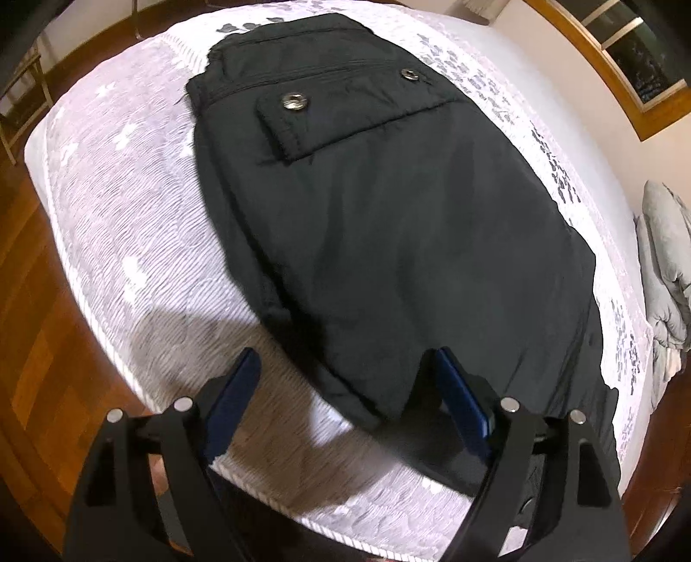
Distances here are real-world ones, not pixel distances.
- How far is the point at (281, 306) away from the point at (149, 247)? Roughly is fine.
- Estimated: 0.08 m.
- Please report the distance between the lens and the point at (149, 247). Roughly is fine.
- Estimated at 0.11 m.
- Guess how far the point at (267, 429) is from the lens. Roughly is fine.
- About 0.11 m.
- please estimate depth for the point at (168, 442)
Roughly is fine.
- 0.05 m.
